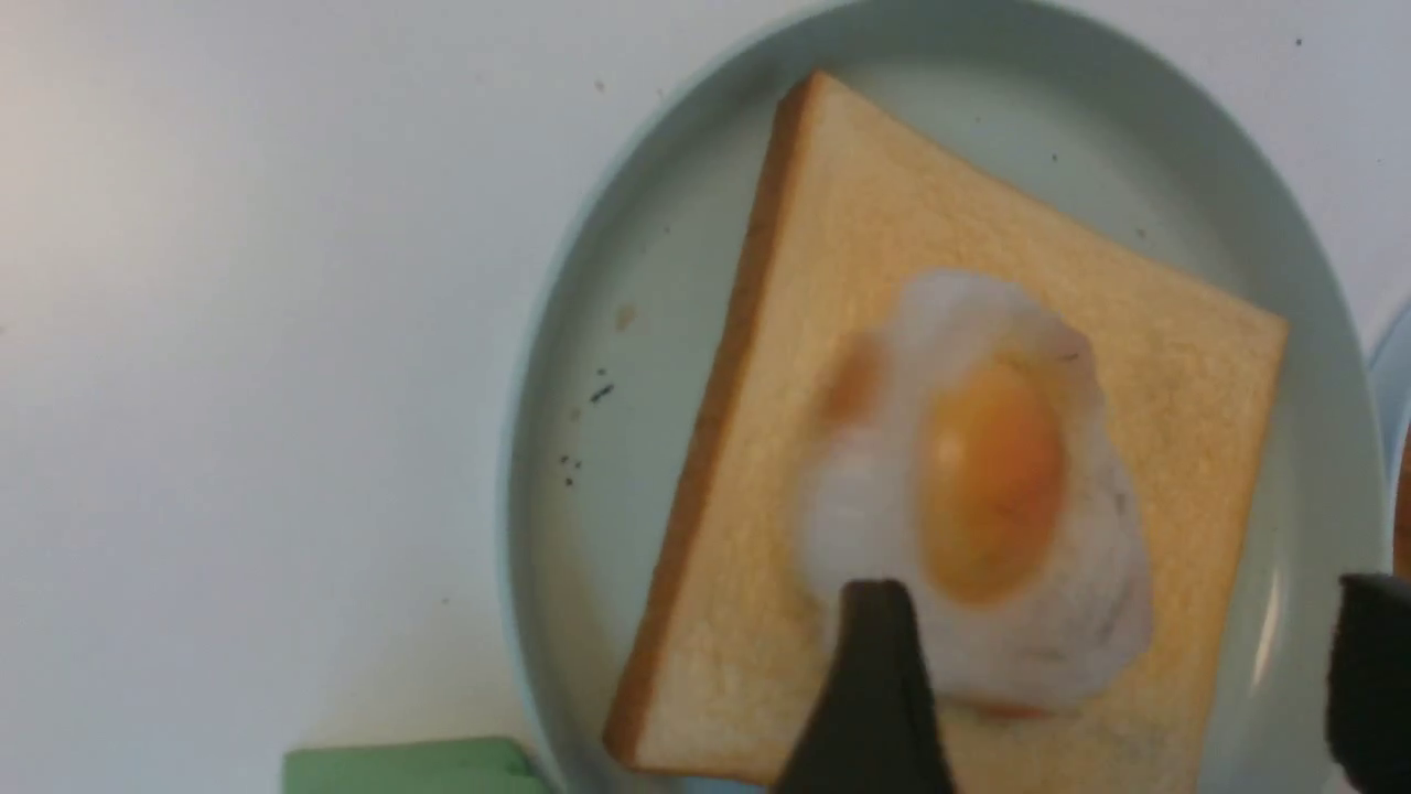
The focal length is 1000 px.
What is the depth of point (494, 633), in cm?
17.5
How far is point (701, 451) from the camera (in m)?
0.167
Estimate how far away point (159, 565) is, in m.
0.156
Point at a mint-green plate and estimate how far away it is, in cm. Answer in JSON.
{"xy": [572, 440], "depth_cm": 17.4}
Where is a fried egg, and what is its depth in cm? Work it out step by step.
Position in the image: (981, 497)
Endpoints: (919, 278), (1002, 711)
Apparent size = sqrt((1002 - 919)^2 + (711 - 278)^2) = 441 px
True size: about 7.5 cm
Distance from the camera = focal length * true size / apparent size = 1000 * 7.5 / 441 = 17.0 cm
